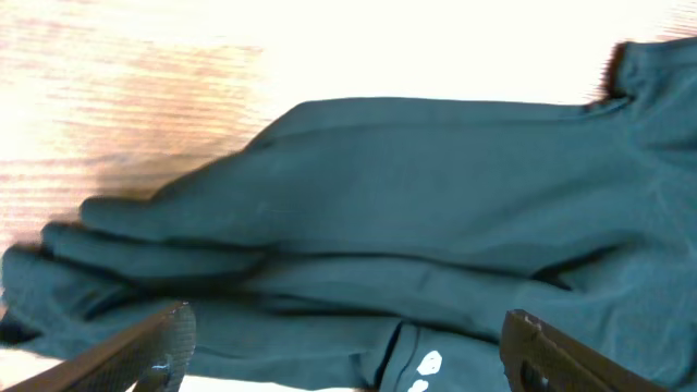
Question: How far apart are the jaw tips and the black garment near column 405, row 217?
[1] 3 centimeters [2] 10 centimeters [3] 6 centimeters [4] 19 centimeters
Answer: 4

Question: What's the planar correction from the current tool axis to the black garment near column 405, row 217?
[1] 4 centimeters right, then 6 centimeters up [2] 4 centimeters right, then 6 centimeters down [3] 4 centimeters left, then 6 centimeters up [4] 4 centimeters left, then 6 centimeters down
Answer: 2

